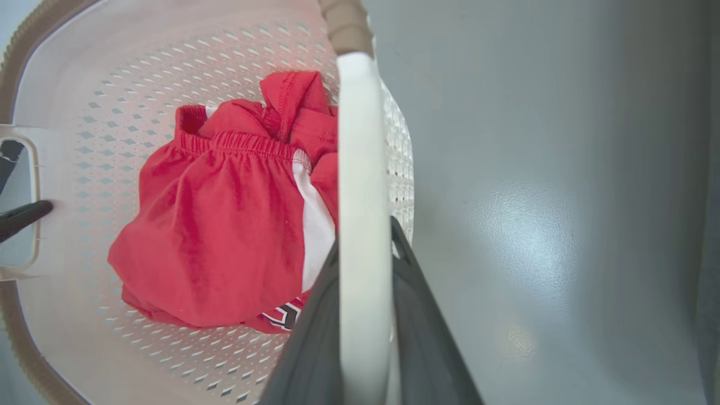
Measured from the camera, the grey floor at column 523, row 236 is 18cm away.
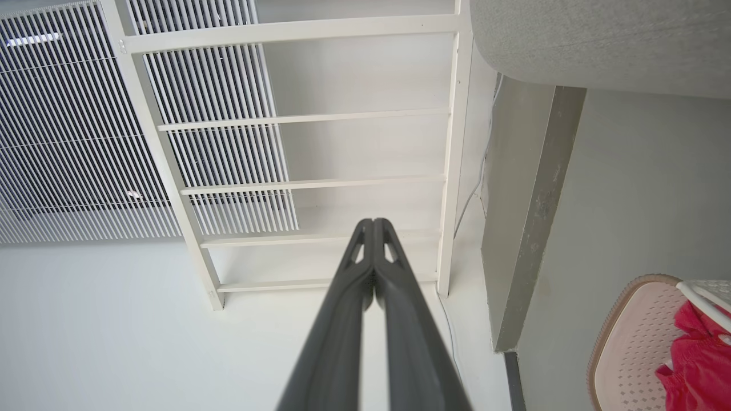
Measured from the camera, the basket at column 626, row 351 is 41cm away.
